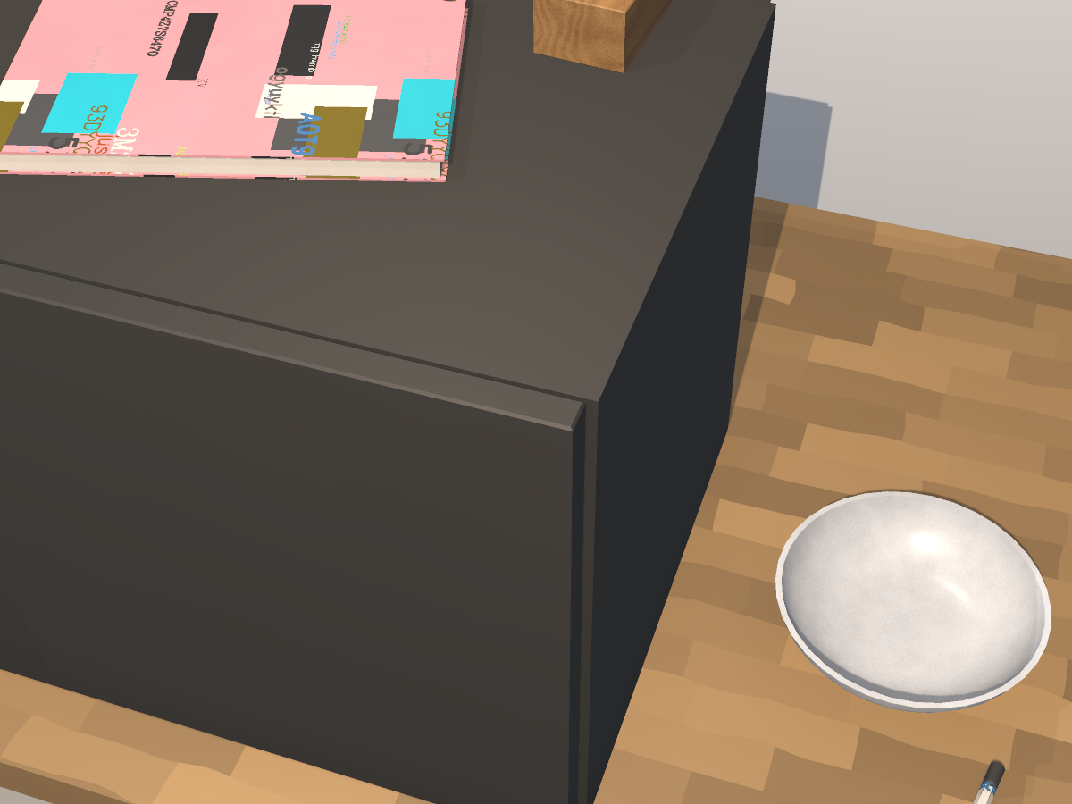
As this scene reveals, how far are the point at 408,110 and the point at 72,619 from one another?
0.935 ft

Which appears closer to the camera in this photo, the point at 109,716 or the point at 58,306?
the point at 58,306

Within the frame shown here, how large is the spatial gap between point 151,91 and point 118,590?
216mm

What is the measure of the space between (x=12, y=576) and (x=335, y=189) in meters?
0.248

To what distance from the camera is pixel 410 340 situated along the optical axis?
1.789ft

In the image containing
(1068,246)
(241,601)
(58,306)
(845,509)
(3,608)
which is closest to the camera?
(58,306)

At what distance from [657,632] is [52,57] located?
1.297ft

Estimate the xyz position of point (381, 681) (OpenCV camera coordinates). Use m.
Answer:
(-0.065, 0.118, 0.664)

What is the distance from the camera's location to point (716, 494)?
0.858 m

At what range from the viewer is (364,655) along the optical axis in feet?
2.146

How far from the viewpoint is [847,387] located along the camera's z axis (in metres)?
0.916

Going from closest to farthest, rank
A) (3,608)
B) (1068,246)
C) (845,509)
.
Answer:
(3,608) → (845,509) → (1068,246)

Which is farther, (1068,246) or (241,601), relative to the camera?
(1068,246)

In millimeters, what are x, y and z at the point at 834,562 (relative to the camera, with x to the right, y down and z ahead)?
(154, 83, 810)

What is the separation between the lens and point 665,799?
0.726 m

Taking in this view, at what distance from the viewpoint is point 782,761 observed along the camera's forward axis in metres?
0.740

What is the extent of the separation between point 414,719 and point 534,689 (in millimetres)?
74

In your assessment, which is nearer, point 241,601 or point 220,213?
point 220,213

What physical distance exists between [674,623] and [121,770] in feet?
0.917

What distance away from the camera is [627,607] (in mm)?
688

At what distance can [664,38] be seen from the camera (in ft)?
2.227

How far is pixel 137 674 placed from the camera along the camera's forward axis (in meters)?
0.733

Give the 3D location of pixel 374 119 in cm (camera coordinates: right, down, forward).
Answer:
(-6.4, -11.2, 62.0)
